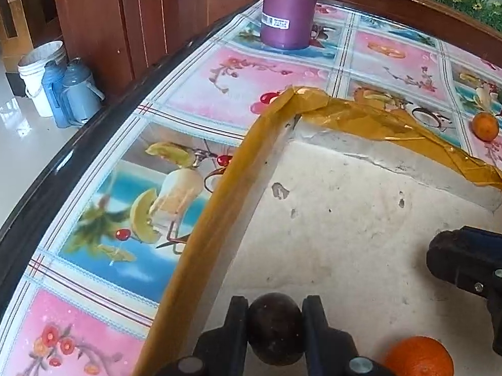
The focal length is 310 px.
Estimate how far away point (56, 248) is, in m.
0.16
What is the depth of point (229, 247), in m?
0.15
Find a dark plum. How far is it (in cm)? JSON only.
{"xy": [274, 323], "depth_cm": 10.5}
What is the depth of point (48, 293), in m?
0.14
